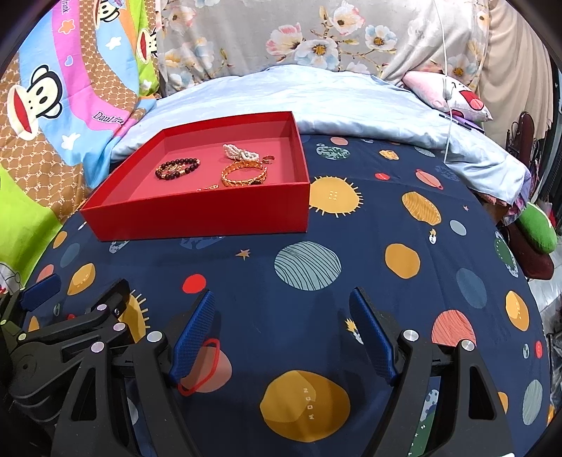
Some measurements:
The distance from the camera to the surface at (207, 213) is 168 millimetres.
The estimated distance from the surface at (442, 131) to the surface at (207, 213) is 504 millimetres.
The distance from the camera to the surface at (334, 329) is 128 millimetres.
Of the surface at (442, 131) and the surface at (239, 263), the one in front from the camera's view is the surface at (239, 263).
